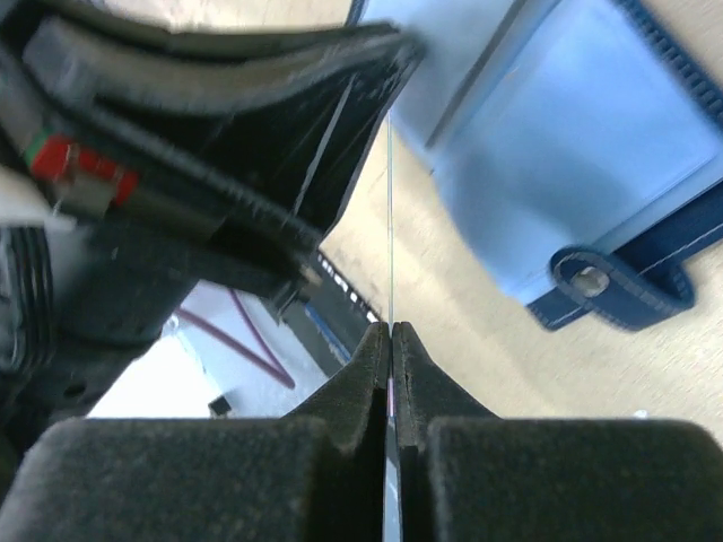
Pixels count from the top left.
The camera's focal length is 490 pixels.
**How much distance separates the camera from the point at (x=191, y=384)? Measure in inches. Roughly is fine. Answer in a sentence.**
The point at (x=191, y=384) appears at a camera distance of 33 in.

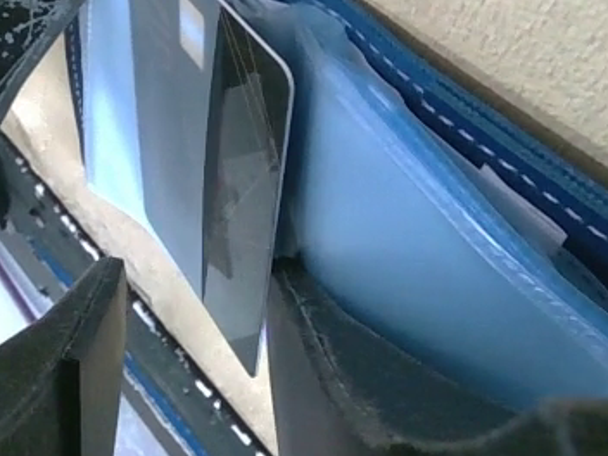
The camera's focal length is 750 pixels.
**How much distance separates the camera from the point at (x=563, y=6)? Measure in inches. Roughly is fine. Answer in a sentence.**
The point at (x=563, y=6) appears at a camera distance of 3 in.

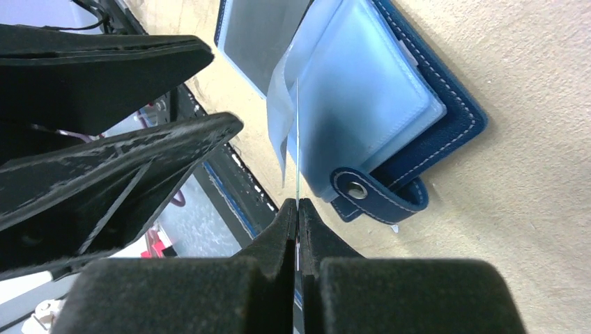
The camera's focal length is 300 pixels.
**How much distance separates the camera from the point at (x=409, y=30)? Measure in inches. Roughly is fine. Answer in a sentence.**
The point at (x=409, y=30) appears at a camera distance of 5 in.

